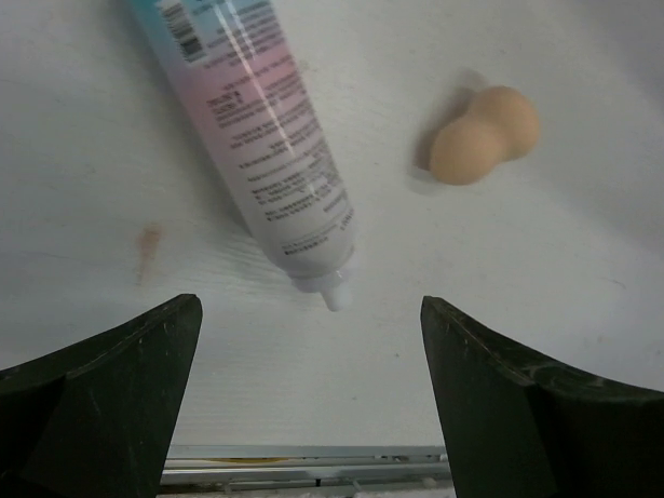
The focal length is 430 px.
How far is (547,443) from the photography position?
0.208 ft

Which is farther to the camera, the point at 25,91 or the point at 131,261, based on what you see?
the point at 131,261

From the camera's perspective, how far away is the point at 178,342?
127mm

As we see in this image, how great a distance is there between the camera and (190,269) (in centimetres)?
19.6

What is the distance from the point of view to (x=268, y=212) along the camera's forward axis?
0.530ft

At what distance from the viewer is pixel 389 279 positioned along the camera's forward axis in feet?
0.800

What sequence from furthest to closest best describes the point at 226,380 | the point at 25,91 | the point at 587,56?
1. the point at 587,56
2. the point at 226,380
3. the point at 25,91

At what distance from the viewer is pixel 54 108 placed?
15.6 centimetres

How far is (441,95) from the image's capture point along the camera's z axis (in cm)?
21.9

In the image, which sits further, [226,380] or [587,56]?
[587,56]

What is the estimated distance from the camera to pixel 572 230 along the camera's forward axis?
0.962 feet

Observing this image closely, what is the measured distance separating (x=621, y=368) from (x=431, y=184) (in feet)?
0.947

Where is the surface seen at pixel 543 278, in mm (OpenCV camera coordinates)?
(148, 20, 297)

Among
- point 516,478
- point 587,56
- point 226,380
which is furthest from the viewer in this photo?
point 587,56

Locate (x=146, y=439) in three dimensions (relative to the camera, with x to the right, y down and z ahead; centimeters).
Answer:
(-4.7, 4.8, 10.5)

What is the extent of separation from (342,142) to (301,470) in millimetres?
204

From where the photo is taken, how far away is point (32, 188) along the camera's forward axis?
0.529 feet

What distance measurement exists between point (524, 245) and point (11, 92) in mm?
279

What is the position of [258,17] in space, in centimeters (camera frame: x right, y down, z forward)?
(-2.4, -7.5, 13.7)

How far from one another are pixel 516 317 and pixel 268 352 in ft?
0.588

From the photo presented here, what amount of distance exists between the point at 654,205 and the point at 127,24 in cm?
36.3

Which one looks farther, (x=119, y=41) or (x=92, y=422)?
(x=119, y=41)

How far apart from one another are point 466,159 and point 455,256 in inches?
2.83
